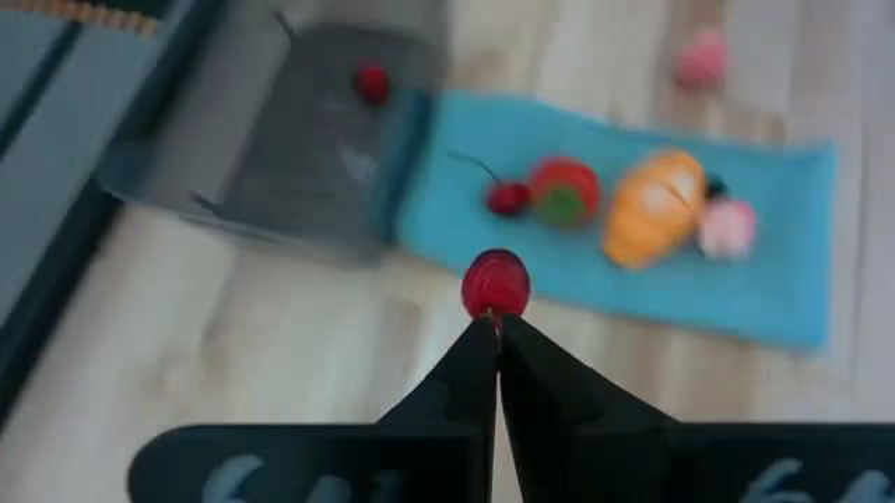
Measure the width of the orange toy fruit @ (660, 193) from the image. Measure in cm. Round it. 4 centimeters.
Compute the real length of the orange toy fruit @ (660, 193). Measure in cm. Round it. 6 centimeters.
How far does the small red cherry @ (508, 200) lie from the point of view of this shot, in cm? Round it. 25 centimeters.
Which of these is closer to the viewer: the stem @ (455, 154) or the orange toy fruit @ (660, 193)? The orange toy fruit.
